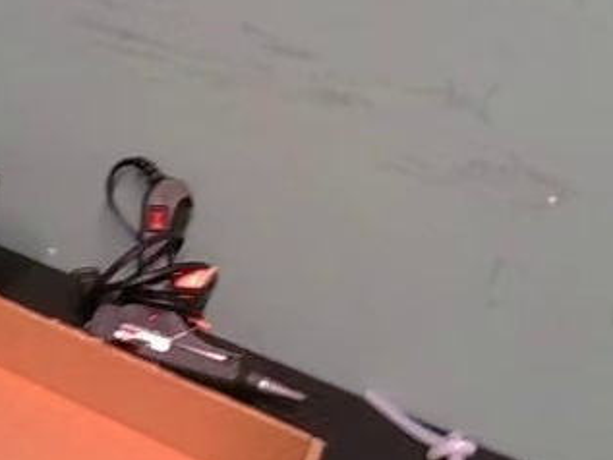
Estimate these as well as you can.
The surface at x=173, y=383 and the surface at x=252, y=285: which one is nearer to the camera? the surface at x=173, y=383
Tell me the distance between the camera and the surface at x=408, y=0. 38.0cm
The surface at x=145, y=188 — depth? 44.6cm
Range to the surface at x=586, y=304? 40.8cm
What depth does the camera see the surface at x=546, y=203 at? 39.6cm
How far is the surface at x=173, y=383 away from the surface at x=586, y=304? 21.5cm
How far into the scene is the surface at x=610, y=269, counting from the camera? 39.9cm
